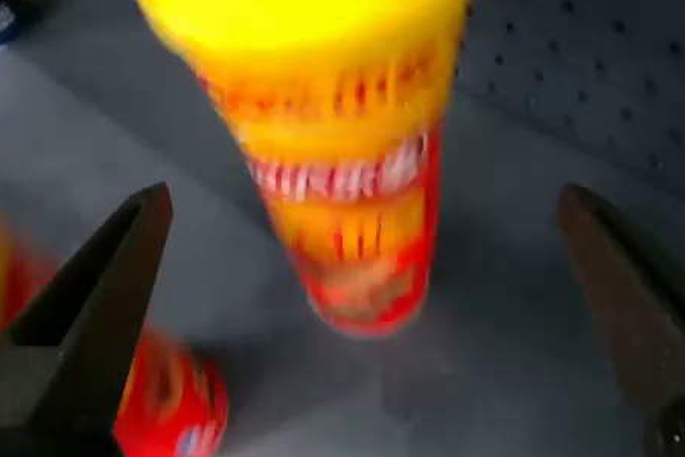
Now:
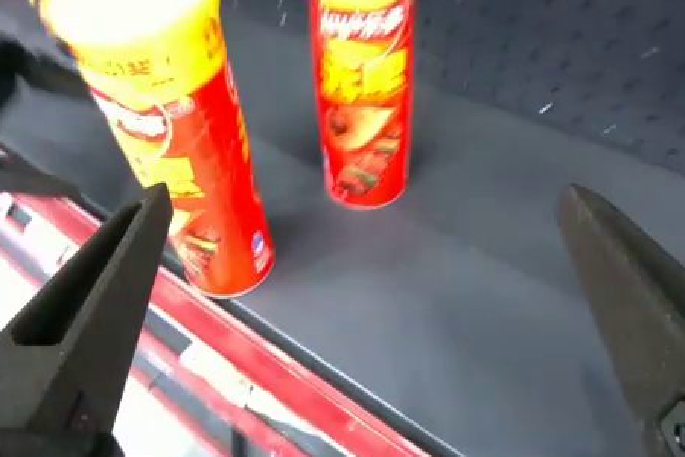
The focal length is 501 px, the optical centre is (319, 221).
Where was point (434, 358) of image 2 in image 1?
out of view
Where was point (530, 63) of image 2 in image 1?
[636, 97]
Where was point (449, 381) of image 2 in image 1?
out of view
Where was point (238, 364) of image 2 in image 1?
out of view
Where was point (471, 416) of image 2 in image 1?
out of view
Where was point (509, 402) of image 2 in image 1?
out of view
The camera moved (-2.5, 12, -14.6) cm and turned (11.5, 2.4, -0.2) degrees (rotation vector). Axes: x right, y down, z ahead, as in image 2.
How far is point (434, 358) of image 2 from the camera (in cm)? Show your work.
Same point in image 1: out of view, so can't triangulate
Estimated depth ≈ 30.6 cm
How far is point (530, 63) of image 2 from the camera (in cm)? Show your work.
Same point in image 1: (636, 97)
Lens distortion: small
Without the rotation = (636, 97) rotated by (-11.5, -2.4, 0.2) degrees = (599, 203)
Parallax in y = 203 - 63 = 140 px
Pixels from centre = 203 - 221 = -18 px
Depth = (focal length * move down - pixels from centre * move ahead) / parallax = (501 * 12 - (-18) * (-14.6)) / 140 = (6012 - 262.8) / 140 = 5749.2 / 140 = 41.1 cm
